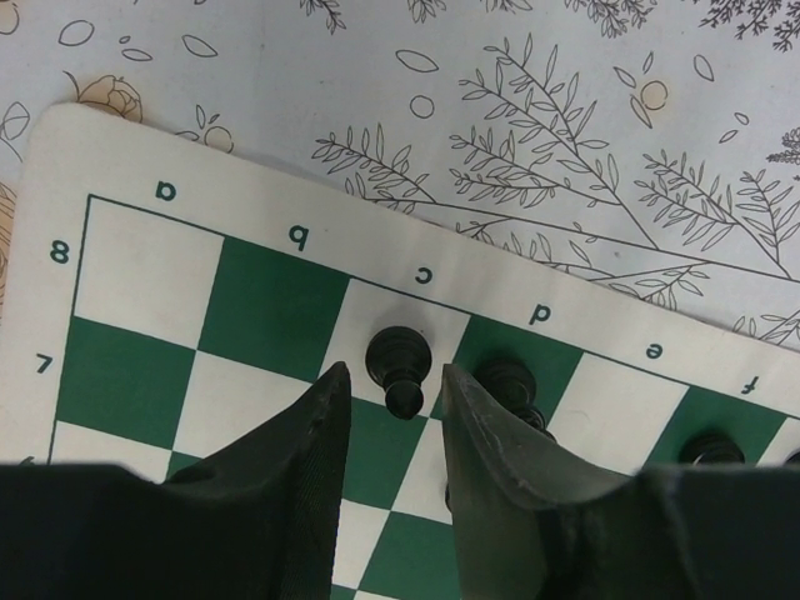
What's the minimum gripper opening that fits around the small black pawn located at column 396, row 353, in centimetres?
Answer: Approximately 1.8 cm
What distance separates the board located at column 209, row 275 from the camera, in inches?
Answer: Approximately 6.1 in
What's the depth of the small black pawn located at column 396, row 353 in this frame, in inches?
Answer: Approximately 6.1 in
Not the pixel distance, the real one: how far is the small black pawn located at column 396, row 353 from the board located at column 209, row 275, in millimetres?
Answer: Approximately 58 mm
